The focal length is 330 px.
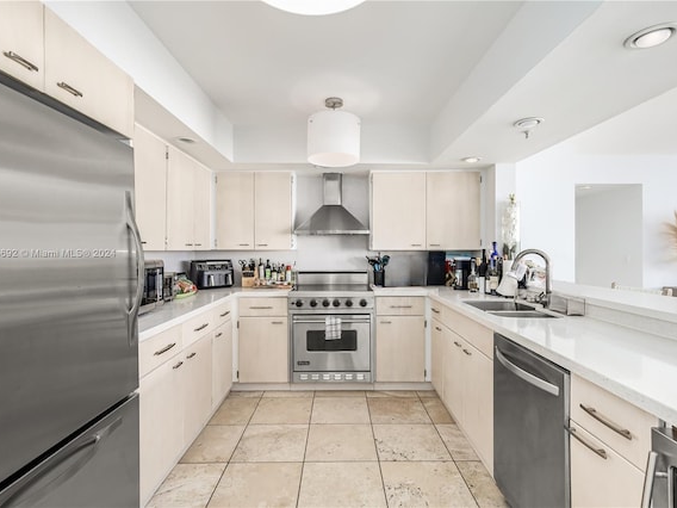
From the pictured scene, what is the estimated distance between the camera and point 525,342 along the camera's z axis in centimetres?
151

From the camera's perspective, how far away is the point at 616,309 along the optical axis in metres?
1.70

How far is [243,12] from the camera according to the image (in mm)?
1733

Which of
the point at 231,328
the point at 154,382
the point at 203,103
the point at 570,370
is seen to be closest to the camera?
the point at 570,370

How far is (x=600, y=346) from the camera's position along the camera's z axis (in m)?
1.37

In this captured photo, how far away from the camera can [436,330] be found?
3.09 m

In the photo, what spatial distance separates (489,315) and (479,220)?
1759 mm

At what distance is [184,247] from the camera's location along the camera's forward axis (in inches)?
111

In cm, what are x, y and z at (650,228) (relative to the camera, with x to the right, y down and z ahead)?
(450, -37, 468)

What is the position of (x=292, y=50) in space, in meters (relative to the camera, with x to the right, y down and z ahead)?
(-0.28, -1.26, 2.05)

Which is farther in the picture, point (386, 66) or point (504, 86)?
point (386, 66)

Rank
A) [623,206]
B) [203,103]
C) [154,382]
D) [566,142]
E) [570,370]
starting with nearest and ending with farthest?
1. [570,370]
2. [154,382]
3. [203,103]
4. [566,142]
5. [623,206]

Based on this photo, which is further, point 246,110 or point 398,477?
point 246,110

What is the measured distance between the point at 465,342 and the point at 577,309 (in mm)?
712

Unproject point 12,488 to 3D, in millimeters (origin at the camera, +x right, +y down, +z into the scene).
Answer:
(-865, 622, 894)

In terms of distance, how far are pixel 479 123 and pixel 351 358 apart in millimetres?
2307

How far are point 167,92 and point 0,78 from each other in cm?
117

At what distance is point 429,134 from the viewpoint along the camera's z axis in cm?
331

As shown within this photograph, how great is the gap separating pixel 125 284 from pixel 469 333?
2.02 meters

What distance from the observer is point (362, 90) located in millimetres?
2560

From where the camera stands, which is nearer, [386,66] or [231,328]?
[386,66]

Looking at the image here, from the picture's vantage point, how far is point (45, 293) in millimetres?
983

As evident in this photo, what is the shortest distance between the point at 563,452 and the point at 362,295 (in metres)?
2.11
